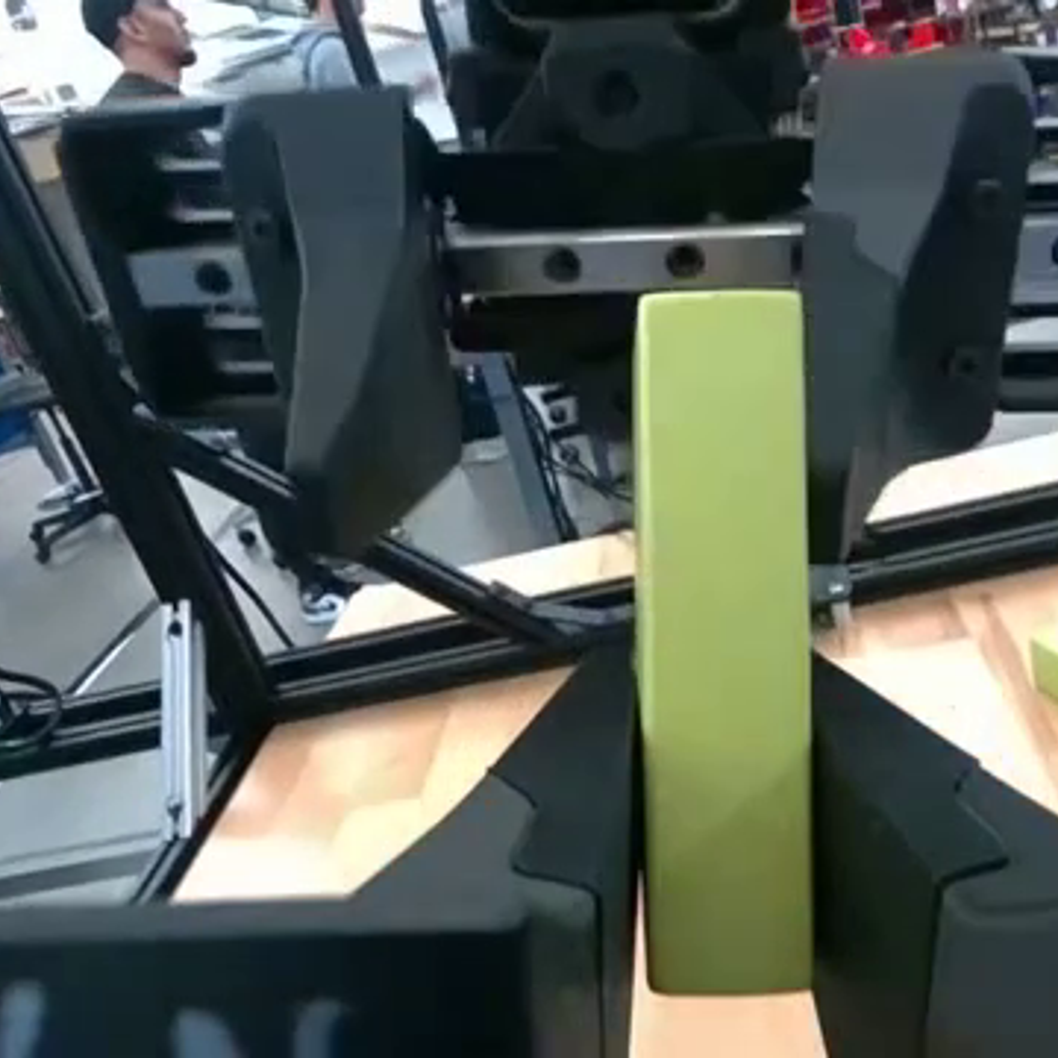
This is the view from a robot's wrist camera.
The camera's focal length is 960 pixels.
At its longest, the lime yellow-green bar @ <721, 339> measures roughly six centimetres.
